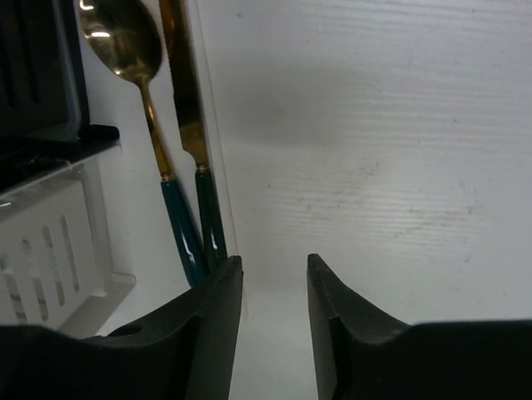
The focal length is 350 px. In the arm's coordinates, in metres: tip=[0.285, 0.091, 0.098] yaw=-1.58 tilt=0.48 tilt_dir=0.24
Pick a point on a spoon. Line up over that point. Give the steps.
Spoon: at (119, 29)
Where the gripper would land: (294, 200)
Error right in the picture ≈ -0.086 m
Error up in the picture ≈ 0.095 m
Picture right, in the arm's axes = (cos(yaw), sin(yaw)) = (cos(-1.58), sin(-1.58)) = (-0.009, -1.000)
Picture up, in the arm's axes = (-sin(yaw), cos(yaw)) = (1.000, -0.009)
Move = error right · picture right + error up · picture up = -0.086 · (-0.009, -1.000) + 0.095 · (1.000, -0.009) = (0.096, 0.085) m
Goal = tip + move = (0.285, 0.091) + (0.096, 0.085) = (0.381, 0.176) m
Distance to move = √(0.096² + 0.085²) = 0.128 m
Already lined up (within 0.02 m)? 0.128 ≥ 0.02, so no
